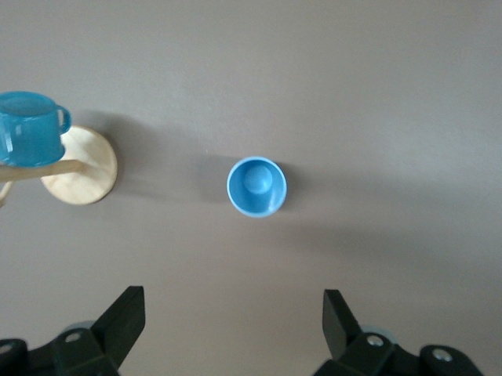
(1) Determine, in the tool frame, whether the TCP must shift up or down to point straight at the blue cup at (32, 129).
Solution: In gripper coordinates, the vertical direction toward the blue cup at (32, 129) is up.
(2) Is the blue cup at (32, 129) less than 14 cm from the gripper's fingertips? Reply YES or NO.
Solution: NO
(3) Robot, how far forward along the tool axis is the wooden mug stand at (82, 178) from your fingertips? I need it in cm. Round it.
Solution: The wooden mug stand at (82, 178) is 34 cm ahead.
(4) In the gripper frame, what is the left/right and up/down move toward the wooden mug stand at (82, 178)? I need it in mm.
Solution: In the tool frame, pointing the fingers straight at the wooden mug stand at (82, 178) calls for a shift of 273 mm to the left and 54 mm up.
